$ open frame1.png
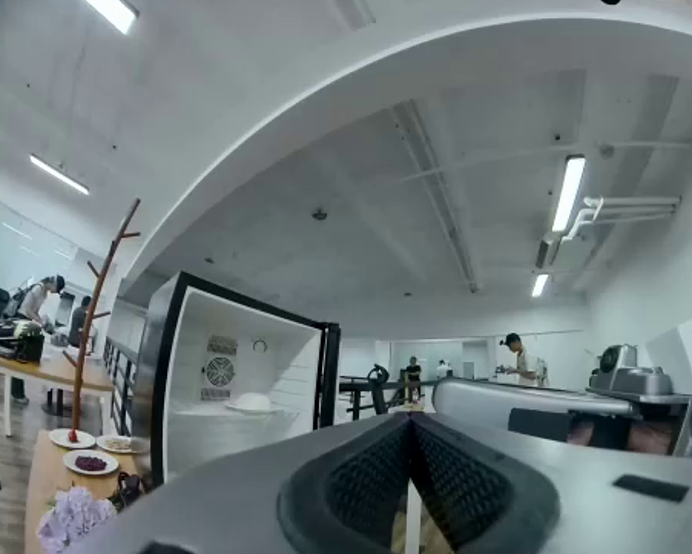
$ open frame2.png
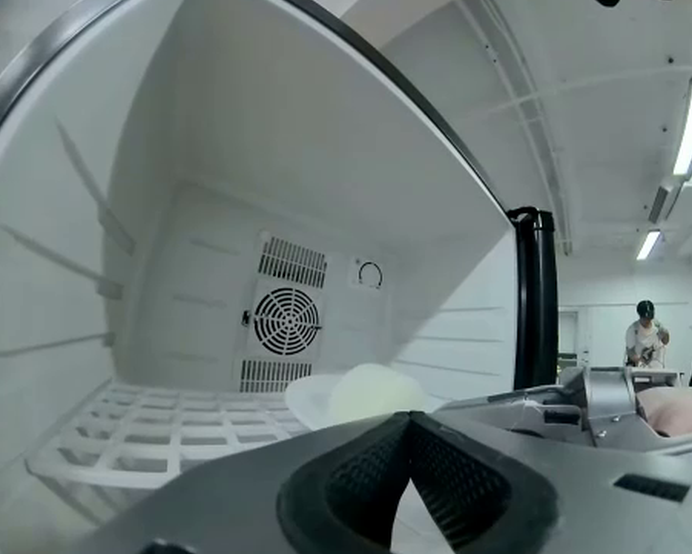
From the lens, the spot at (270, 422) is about 0.5 feet away.
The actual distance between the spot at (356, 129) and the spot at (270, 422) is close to 0.7 feet.
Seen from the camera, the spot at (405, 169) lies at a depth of 0.6 feet.
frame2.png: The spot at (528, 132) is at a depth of 5.9 feet.
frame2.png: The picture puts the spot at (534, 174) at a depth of 7.4 feet.
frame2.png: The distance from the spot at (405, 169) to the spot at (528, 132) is 9.4 feet.
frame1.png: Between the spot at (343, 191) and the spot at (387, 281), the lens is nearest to the spot at (343, 191).
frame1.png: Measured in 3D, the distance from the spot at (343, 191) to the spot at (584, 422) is 10.4 feet.
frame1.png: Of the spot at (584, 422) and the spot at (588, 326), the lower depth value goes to the spot at (584, 422).
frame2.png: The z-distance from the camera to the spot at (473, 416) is 0.4 feet.
